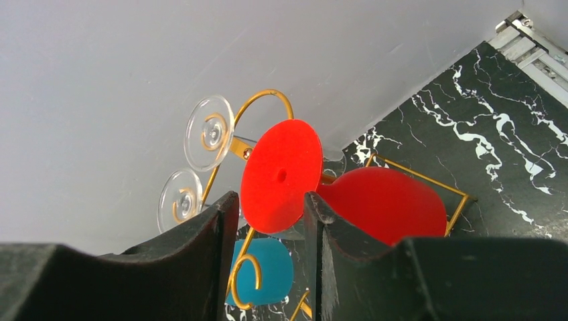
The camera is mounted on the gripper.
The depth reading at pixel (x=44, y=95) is 32.3 centimetres.
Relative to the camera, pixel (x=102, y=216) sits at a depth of 53.4 centimetres.
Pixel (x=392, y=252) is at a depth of 4.0 centimetres.
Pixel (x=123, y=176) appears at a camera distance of 46.5 centimetres.
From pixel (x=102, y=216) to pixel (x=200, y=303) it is 55.4 centimetres.
